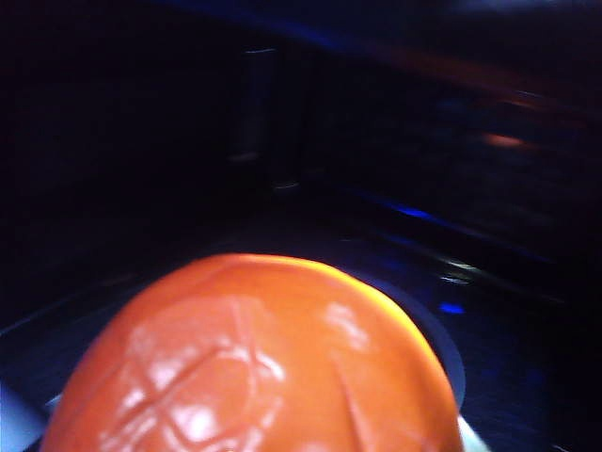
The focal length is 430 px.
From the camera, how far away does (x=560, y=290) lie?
306mm

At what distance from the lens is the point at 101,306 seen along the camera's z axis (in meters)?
0.251

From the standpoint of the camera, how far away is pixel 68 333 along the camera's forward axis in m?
0.230

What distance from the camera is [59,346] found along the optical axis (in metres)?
0.222

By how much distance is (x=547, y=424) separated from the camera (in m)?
0.212

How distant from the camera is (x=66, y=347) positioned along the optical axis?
222 mm

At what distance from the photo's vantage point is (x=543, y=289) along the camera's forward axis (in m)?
0.312

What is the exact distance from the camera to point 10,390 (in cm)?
19.6
